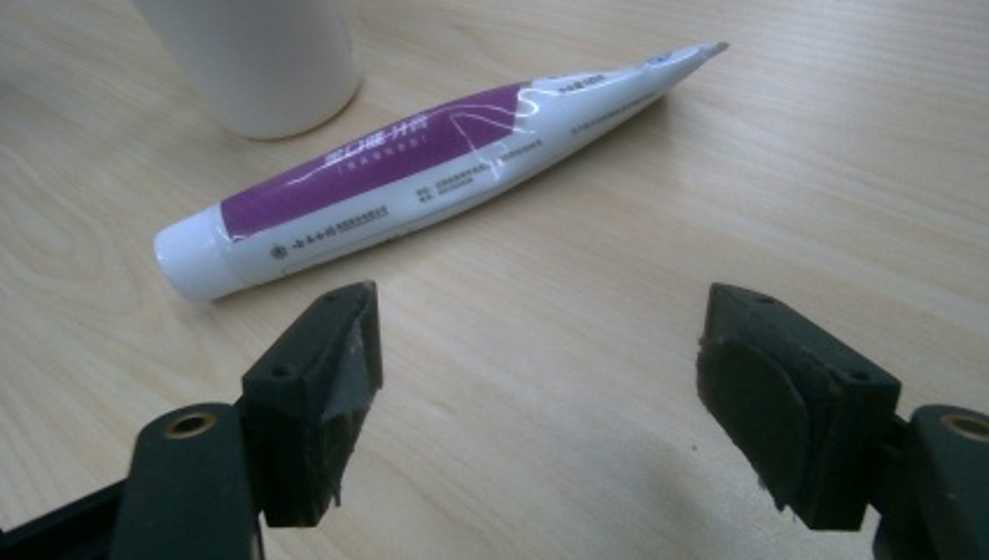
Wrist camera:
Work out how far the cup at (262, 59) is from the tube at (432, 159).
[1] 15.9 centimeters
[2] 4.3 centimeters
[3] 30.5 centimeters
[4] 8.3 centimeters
4

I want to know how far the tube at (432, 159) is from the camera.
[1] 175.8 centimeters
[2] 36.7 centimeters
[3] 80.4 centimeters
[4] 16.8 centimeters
4

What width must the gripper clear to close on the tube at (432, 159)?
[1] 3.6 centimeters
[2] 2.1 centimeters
1

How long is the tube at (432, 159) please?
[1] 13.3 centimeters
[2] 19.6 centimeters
2

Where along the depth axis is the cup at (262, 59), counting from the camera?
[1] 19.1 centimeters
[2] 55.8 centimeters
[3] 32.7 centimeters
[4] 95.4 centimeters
1

